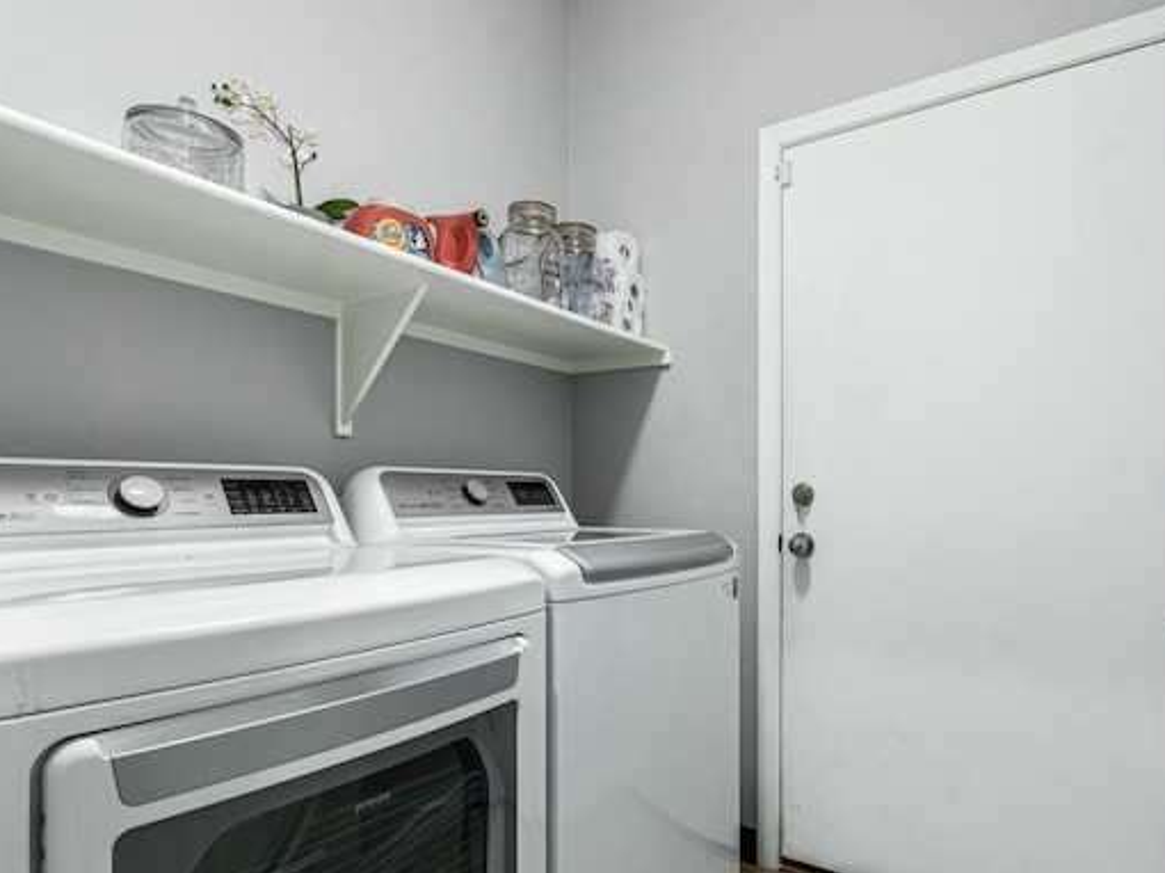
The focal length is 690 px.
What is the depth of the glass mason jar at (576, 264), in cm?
200.6
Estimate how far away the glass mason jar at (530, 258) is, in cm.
185.9
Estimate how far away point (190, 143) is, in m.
1.150
